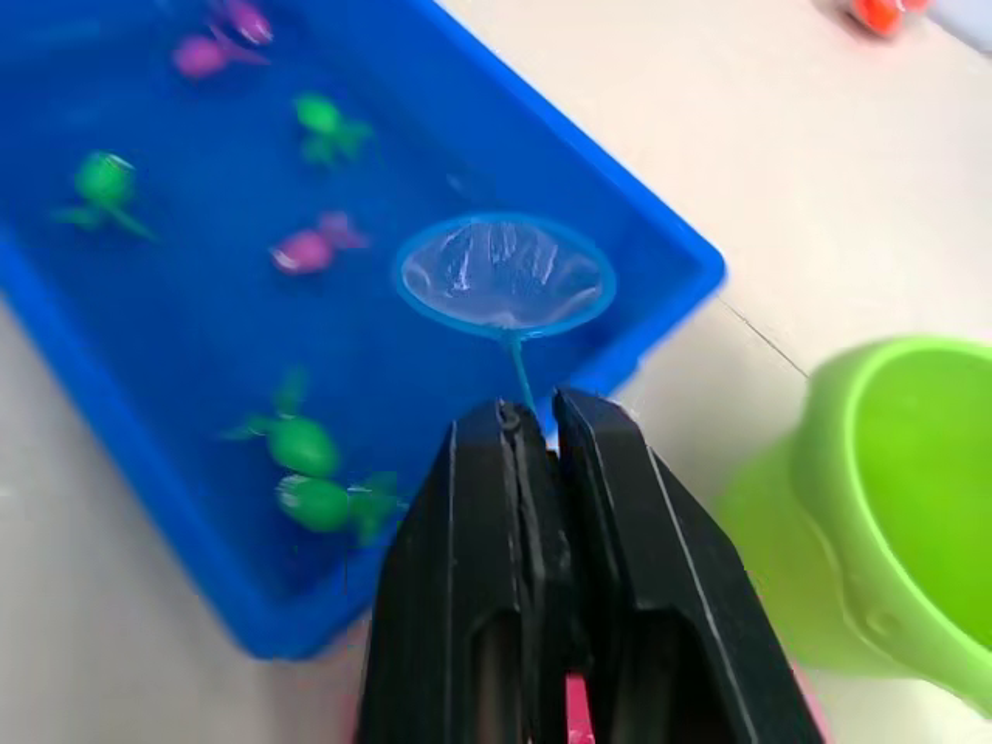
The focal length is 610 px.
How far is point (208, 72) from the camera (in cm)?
29.5
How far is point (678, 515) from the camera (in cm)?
6.5
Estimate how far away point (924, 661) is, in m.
0.149
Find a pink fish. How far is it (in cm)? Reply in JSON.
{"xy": [307, 251], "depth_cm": 25.9}
